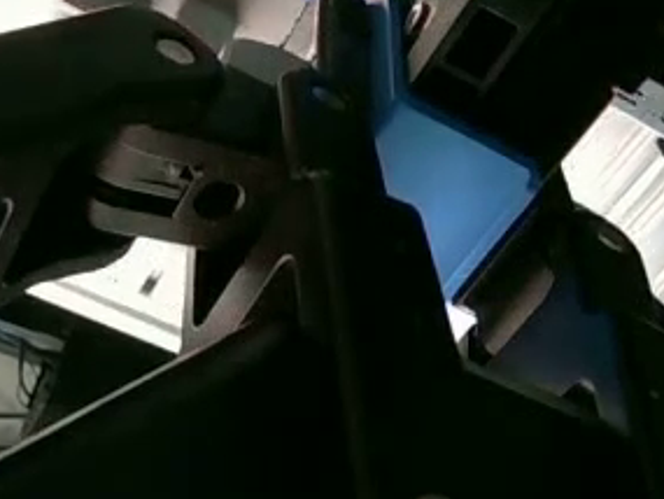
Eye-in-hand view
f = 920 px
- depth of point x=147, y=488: 2.6 inches
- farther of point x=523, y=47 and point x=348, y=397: point x=523, y=47
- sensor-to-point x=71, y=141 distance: 3.7 inches
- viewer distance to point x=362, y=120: 4.5 inches
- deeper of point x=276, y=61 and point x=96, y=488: point x=276, y=61
